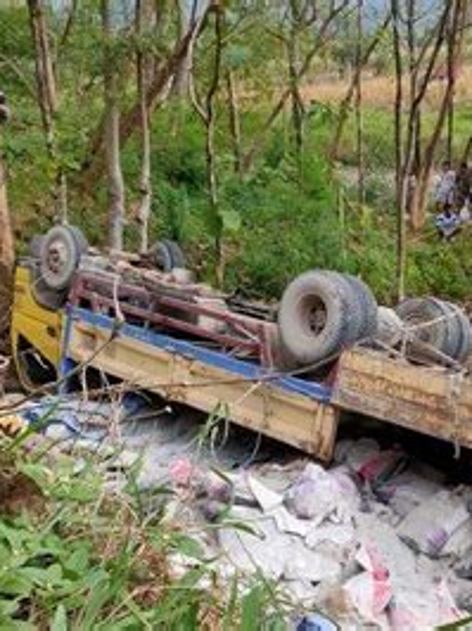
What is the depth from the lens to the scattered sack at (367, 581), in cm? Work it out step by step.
Edges: (380, 555), (357, 615)
Physical span parallel to the image plane ≈ 30.4 cm
Apparent span = √((380 - 357)² + (615 - 555)²) = 64 px
Focal length ≈ 1140 px
Distance from the camera = focal length × physical span / apparent span = 1140 × 30.4 / 64 = 541.5 cm
